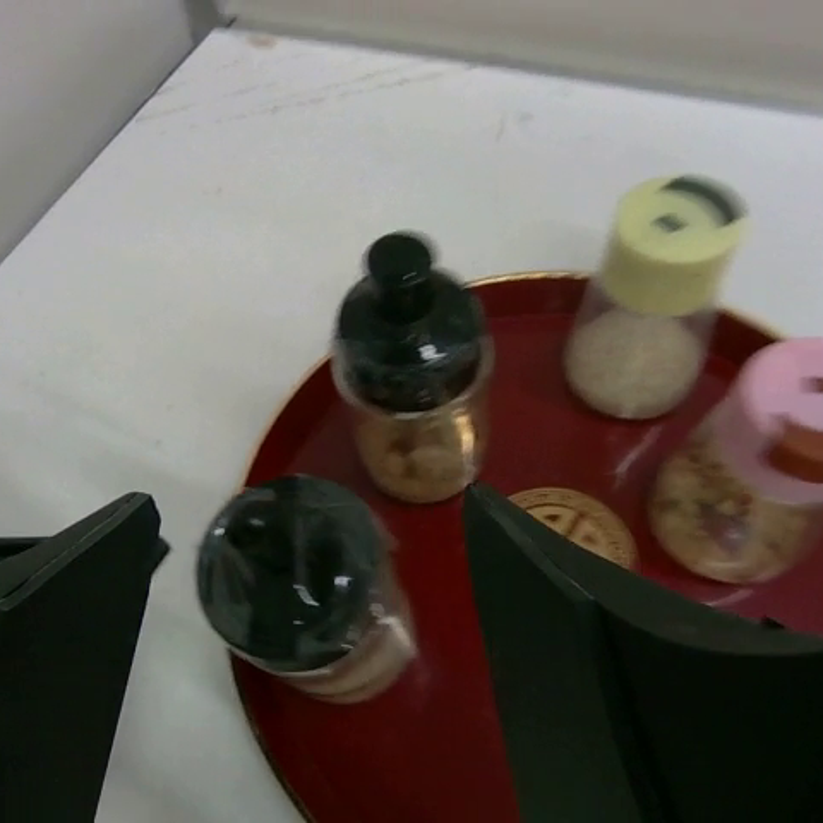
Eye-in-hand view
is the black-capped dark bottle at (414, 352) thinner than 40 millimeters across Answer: no
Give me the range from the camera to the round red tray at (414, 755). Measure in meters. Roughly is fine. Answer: 0.28 meters
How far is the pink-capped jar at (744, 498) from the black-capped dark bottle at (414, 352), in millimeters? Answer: 128 millimeters
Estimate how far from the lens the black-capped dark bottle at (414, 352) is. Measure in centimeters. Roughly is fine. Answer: 24 centimeters
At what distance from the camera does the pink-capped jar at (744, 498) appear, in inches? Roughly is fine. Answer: 9 inches
